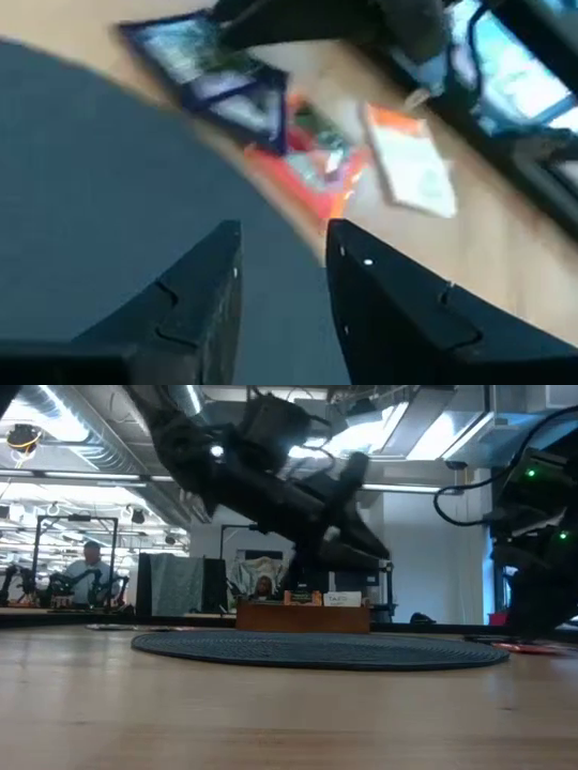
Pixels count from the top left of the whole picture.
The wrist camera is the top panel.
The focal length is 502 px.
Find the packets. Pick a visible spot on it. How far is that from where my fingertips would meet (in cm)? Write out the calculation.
Where the fingertips would meet: pixel (270, 242), depth ≈ 11.0 cm
Packets: pixel (251, 104), depth ≈ 28.1 cm
Forward = object depth - fingertip depth = 28.1 - 11.0 = 17.1 cm
Right of the fingertips ≈ 0.5 cm
Down from the fingertips ≈ -4.7 cm
Straight-line distance = sqrt(forward^2 + right^2 + down^2) = sqrt(17.1^2 + 0.5^2 + (-4.7)^2) = 17.7 cm
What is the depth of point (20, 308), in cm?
16.1
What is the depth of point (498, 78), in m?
0.509
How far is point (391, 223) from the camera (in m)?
0.305
